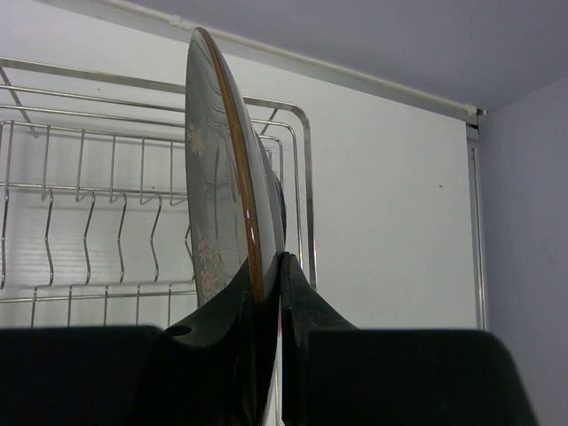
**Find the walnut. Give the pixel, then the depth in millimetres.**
I don't see the walnut anywhere in the frame.

**Tell me the distance from the camera to the rack located at (306,177). In millimetres, please.**
374 mm.

